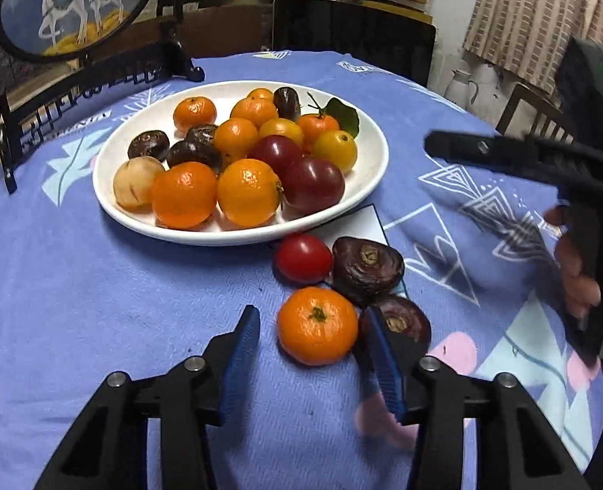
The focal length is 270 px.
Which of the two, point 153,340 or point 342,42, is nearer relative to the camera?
point 153,340

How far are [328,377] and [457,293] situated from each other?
106mm

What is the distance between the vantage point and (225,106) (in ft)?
0.932

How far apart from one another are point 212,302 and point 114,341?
6.6cm

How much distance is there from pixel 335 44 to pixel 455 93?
0.687 m

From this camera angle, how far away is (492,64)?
95.8 centimetres

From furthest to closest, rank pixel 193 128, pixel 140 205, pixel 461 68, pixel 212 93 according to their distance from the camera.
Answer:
pixel 461 68 → pixel 212 93 → pixel 193 128 → pixel 140 205

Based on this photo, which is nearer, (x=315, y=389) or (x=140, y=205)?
(x=315, y=389)

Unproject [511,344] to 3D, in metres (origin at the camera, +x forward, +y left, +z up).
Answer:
(0.133, -0.140, -0.068)

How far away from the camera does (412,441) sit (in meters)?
0.100

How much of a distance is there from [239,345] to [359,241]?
3.79 inches

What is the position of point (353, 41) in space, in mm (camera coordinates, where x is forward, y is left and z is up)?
(1055, -248, 1005)

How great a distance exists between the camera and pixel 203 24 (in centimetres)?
82.0

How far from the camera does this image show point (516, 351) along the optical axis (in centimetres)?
12.9

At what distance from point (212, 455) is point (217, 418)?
0.194 ft

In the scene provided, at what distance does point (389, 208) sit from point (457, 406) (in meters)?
0.177

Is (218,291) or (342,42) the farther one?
(342,42)

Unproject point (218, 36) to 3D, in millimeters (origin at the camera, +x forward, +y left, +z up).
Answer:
(888, 373, 907)

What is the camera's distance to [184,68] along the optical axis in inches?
15.86

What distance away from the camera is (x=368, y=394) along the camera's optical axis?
0.386 ft

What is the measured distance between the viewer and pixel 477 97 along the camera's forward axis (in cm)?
113.7

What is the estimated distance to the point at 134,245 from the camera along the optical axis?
0.538 feet

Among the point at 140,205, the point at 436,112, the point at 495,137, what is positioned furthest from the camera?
the point at 436,112
